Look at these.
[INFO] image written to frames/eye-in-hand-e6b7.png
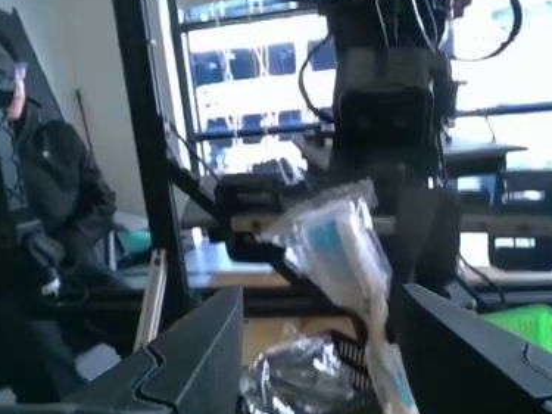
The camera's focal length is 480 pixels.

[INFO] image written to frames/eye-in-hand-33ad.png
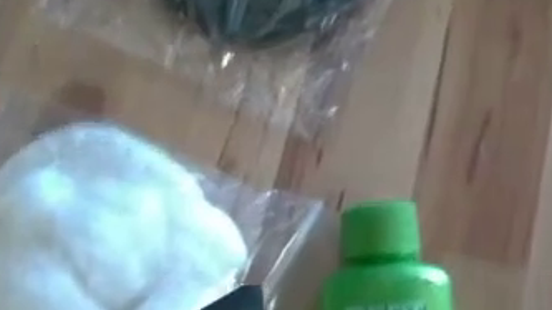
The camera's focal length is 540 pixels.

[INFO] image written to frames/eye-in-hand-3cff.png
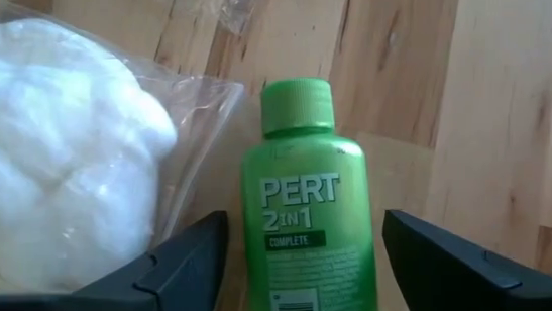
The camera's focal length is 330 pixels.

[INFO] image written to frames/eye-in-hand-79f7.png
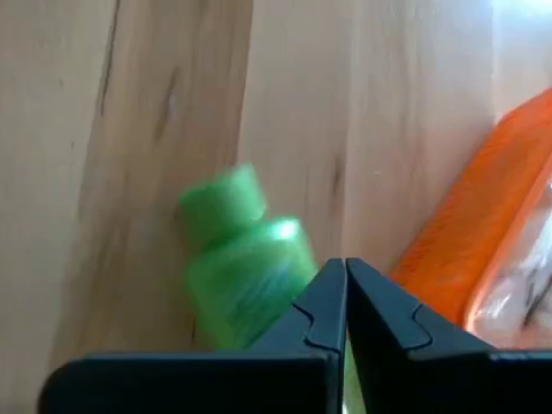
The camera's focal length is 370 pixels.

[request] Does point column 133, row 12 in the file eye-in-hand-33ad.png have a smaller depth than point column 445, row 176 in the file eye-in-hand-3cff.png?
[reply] No.
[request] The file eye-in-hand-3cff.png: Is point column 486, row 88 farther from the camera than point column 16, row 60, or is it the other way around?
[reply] Point column 486, row 88.
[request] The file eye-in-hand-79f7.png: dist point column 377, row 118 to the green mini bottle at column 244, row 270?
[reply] Roughly 0.1 m.
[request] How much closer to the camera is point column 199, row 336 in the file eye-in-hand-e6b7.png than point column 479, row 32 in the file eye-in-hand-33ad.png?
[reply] 0.1 m.
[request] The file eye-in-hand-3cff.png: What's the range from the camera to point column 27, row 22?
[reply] Roughly 0.1 m.
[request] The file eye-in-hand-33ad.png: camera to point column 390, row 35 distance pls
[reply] Roughly 0.2 m.
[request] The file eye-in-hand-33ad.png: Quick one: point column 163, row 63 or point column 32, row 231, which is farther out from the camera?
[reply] Point column 163, row 63.
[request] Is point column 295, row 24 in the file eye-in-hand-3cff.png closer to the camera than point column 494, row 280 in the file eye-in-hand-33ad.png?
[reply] Yes.
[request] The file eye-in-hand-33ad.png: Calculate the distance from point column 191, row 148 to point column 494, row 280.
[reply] Roughly 0.1 m.
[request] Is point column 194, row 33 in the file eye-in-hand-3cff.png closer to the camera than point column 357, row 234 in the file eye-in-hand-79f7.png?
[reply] Yes.
